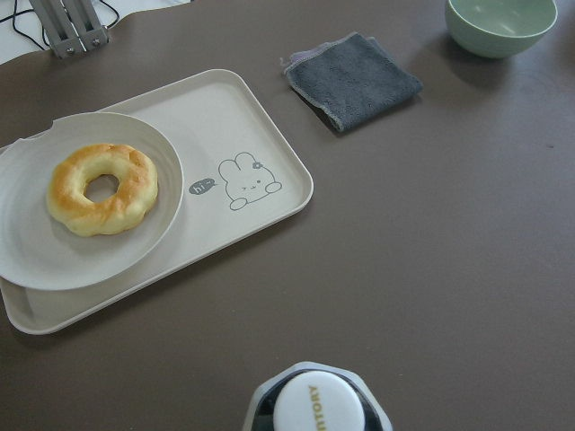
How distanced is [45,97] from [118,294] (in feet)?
0.906

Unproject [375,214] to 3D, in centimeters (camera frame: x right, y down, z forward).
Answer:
(8.9, -0.4, 42.7)

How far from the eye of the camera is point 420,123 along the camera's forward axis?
0.485 m

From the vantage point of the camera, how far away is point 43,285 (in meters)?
0.358

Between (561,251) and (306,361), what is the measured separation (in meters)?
0.274

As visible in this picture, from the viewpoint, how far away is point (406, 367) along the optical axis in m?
0.357

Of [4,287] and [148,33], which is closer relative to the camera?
[4,287]

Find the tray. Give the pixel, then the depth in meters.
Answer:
[224,116], 0.483 meters

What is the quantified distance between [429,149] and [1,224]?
17.60 inches

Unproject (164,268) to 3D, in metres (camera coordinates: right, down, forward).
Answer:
(-0.115, 0.047, 0.392)

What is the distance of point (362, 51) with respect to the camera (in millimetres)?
527

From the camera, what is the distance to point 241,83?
19.65 inches

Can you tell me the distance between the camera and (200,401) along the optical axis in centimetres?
34.1

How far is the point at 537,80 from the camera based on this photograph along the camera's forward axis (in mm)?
522

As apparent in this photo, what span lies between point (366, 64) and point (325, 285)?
0.951 ft

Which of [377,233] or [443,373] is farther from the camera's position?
[377,233]

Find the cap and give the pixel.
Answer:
(319,409)

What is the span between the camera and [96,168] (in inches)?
16.35

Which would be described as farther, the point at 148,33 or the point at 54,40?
the point at 148,33
